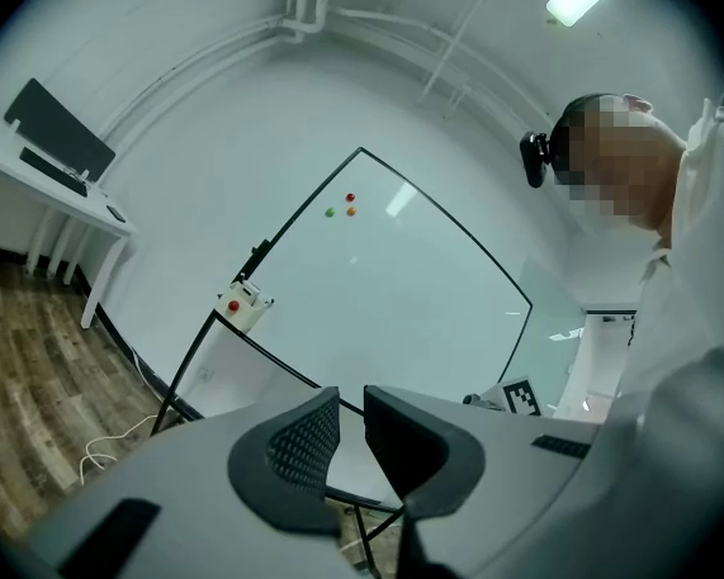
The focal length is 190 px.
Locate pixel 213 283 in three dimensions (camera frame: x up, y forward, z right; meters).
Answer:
(0.041, 0.887, -0.817)

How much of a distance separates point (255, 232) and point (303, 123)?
0.91m

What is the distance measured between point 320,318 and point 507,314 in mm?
881

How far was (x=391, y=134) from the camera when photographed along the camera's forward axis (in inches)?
48.69

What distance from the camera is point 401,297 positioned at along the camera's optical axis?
0.71 meters

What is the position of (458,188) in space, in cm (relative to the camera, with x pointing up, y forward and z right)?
(77.0, 129.0, 73.4)

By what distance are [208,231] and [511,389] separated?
1.38 m

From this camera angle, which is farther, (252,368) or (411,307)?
(252,368)

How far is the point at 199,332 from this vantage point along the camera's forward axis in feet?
1.77

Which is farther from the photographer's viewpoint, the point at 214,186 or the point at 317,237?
the point at 214,186

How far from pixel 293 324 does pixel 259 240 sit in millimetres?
619

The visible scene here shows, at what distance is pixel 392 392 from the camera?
0.10 m

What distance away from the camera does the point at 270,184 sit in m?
1.00

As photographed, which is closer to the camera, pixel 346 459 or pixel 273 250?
pixel 273 250

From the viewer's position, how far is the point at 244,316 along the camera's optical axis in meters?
0.50

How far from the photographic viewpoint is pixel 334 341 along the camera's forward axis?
0.65m

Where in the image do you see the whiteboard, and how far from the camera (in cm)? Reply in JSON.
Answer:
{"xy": [411, 294], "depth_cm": 72.1}

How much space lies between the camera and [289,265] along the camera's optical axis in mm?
642
